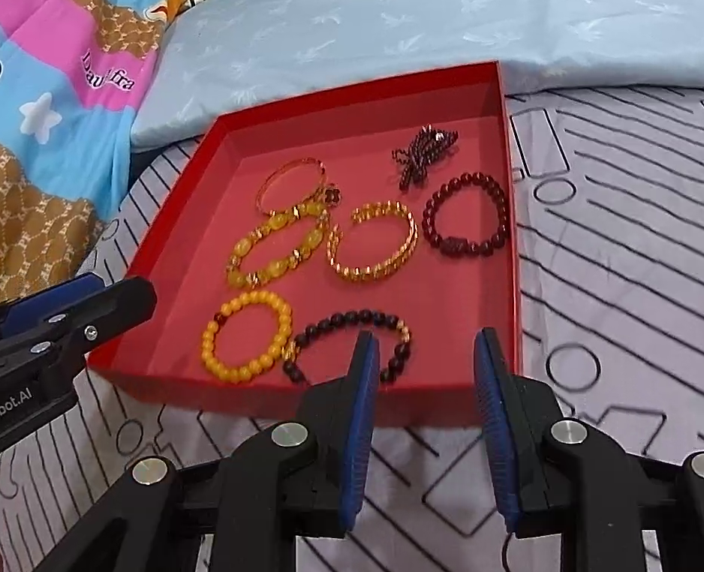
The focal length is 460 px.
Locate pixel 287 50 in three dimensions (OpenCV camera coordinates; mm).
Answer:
(-75, -243, 442)

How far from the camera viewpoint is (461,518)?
17.9cm

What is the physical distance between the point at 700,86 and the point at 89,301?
0.407 m

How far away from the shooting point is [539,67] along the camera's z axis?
0.296 m

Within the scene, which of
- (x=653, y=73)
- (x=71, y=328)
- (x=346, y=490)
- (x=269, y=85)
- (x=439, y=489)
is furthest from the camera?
(x=269, y=85)

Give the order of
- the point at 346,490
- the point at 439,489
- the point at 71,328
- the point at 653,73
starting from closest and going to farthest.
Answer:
the point at 346,490 → the point at 71,328 → the point at 439,489 → the point at 653,73

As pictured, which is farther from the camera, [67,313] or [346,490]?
[67,313]

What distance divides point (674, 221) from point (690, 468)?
8.29 inches

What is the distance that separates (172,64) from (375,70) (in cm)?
33.8

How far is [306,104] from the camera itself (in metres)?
0.348

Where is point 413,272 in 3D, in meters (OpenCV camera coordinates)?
(0.035, -0.007, 0.264)

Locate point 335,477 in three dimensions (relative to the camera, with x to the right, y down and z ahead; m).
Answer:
(-0.004, 0.034, 0.077)

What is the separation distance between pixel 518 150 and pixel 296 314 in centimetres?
18.3

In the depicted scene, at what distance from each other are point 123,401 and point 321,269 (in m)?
0.167

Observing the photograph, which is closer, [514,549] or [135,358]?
[514,549]

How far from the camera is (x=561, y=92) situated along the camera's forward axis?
311 mm

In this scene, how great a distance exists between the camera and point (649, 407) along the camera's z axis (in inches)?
6.75

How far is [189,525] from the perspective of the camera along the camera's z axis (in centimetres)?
7.3

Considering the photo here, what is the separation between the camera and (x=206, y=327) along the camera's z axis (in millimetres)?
287

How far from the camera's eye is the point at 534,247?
0.244 m

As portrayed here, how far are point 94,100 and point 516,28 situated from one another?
1.703 ft

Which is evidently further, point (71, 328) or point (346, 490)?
point (71, 328)

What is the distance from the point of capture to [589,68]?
0.927 ft
